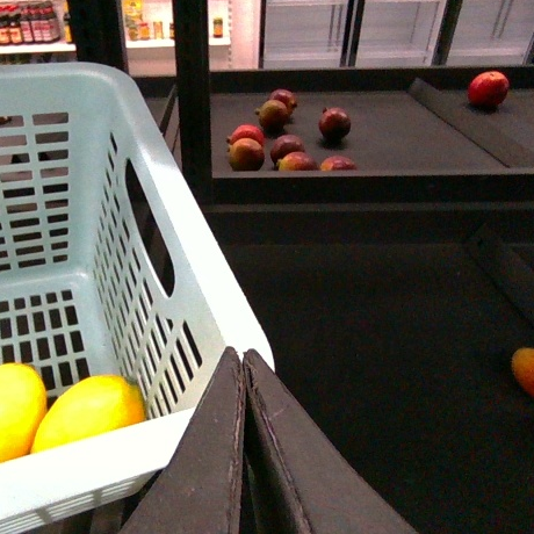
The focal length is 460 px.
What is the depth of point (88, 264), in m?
0.419
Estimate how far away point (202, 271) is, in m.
0.211
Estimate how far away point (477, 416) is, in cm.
53.8
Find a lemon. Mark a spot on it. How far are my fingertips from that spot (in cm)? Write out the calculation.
Where the fingertips would meet: at (238, 364), depth ~ 10.0 cm
Lemon: at (102, 403), depth ~ 28.2 cm
Ahead = object depth - fingertip depth = 28.2 - 10.0 = 18.2 cm
Right of the fingertips ~ -6.9 cm
Down from the fingertips ~ 6.4 cm
Total distance = sqrt(ahead**2 + right**2 + down**2) = sqrt(18.2**2 + (-6.9)**2 + 6.4**2) = 20.5 cm
